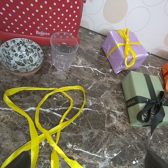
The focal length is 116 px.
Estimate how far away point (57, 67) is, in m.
0.392
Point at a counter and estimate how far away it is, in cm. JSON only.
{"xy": [101, 132], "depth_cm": 35.7}
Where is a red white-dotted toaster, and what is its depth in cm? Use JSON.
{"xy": [37, 11], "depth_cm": 32.5}
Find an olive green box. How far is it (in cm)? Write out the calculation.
Position in the image: (135, 85)
Edge pixels: (135, 71), (155, 128)
Span in pixels = √((155 − 135)² + (128 − 71)²) = 60 px
Actual span ≈ 19.1 cm
Distance from the camera = focal length × actual span / span in pixels = 116 × 19.1 / 60 = 36.9 cm
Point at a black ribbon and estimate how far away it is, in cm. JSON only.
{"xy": [153, 103], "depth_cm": 36.3}
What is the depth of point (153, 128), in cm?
33.9
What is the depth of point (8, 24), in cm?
33.9
